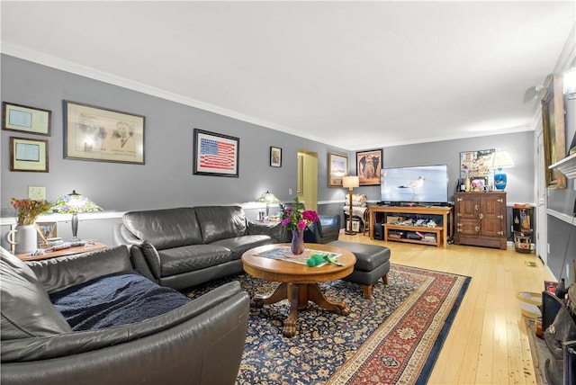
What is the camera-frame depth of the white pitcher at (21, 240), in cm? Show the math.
Edges: (5, 238), (37, 238)
Physical size across the line of sight ≈ 25.2 cm
Size in the image = 37 - 5 = 32 px
Focal length ≈ 270 px
Distance = focal length · physical size / size in the image = 270 · 25.2 / 32 = 212.6 cm
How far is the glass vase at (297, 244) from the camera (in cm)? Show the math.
Edges: (297, 230), (297, 255)
Physical size across the line of sight ≈ 22.7 cm
Size in the image = 255 - 230 = 25 px
Distance = focal length · physical size / size in the image = 270 · 22.7 / 25 = 245.2 cm
